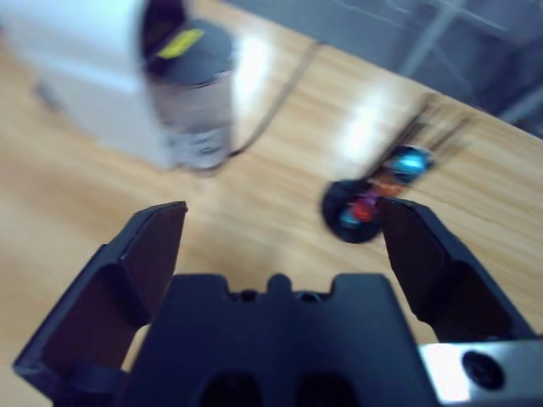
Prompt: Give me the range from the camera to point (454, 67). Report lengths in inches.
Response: Roughly 63 inches from the viewpoint.

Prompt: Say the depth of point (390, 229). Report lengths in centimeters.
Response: I'd say 10 centimeters.

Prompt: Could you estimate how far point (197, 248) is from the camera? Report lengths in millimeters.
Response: Roughly 344 millimeters from the viewpoint.

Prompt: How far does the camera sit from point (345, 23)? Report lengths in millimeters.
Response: It's 1870 millimeters away.

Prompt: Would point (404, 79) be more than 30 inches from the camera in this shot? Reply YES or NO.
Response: NO

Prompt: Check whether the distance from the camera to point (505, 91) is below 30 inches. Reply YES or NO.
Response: NO

